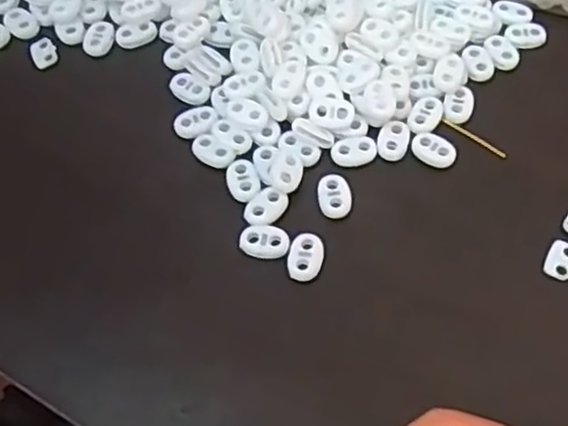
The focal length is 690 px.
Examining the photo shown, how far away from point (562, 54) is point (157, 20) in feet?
0.730

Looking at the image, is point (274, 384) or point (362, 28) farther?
point (362, 28)

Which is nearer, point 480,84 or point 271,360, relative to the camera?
point 271,360

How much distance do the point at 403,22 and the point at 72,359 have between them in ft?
0.762

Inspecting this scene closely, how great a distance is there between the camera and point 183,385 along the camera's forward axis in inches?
11.35

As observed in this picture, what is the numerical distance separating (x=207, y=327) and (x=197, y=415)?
37 millimetres

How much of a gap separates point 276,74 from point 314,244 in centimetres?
9.1

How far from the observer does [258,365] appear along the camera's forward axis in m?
0.292

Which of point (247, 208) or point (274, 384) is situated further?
point (247, 208)

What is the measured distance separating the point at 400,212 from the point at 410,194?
0.036 ft

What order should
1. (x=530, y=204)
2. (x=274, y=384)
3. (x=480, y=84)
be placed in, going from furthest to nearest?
1. (x=480, y=84)
2. (x=530, y=204)
3. (x=274, y=384)

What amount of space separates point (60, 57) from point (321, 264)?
0.191m

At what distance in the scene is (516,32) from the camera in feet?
1.213

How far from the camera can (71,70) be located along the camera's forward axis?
0.384 meters

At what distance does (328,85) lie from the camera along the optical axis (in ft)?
1.129

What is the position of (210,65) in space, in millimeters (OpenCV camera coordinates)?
(-38, -77, 363)

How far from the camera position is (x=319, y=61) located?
0.356 m

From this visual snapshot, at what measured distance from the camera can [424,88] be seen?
1.159 feet

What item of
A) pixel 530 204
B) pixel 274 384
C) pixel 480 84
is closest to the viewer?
pixel 274 384

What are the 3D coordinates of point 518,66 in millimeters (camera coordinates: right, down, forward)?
(126, -79, 362)

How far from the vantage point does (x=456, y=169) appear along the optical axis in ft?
1.099

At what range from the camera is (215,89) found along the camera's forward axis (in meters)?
0.360

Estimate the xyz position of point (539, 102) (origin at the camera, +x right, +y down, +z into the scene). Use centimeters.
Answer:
(13.3, -5.7, 34.9)
